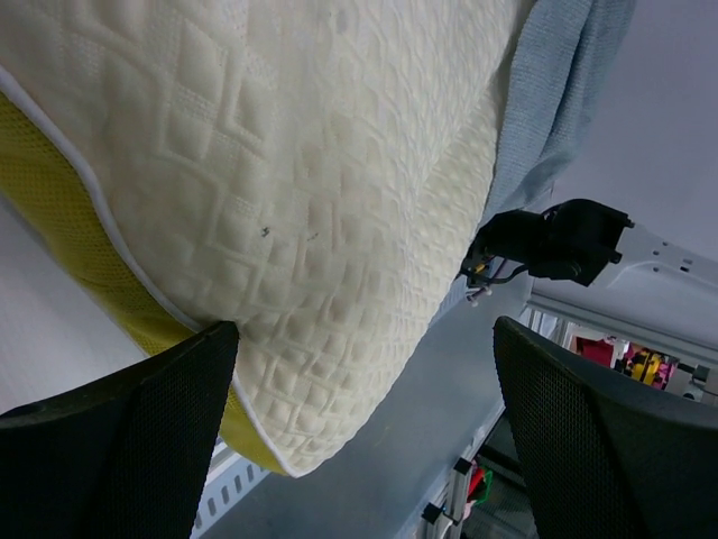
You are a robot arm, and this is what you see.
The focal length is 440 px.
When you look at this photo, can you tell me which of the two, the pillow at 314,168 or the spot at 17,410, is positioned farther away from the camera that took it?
pillow at 314,168

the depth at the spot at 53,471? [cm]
6.2

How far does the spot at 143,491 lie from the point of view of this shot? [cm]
8.7

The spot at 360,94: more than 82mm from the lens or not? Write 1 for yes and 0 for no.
1

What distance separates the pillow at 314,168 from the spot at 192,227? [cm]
4.2

